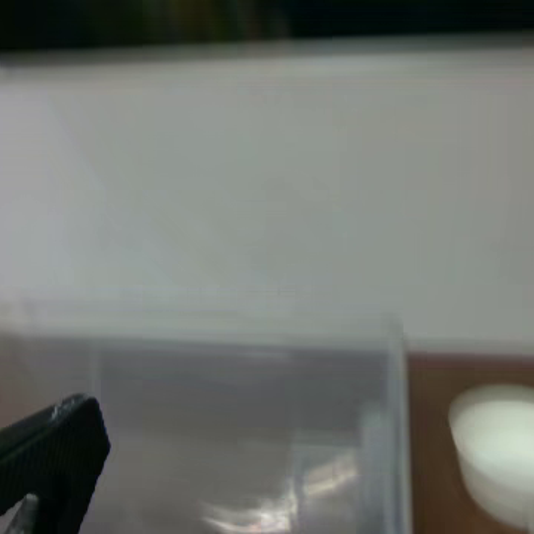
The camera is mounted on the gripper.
Input: Do I correct left or right to get aligned with the container at (254, 408)?
Output: left
Input: How far must the jaws travel forward to reach the level of the container at (254, 408)? Measure in cm.
Output: 26.2
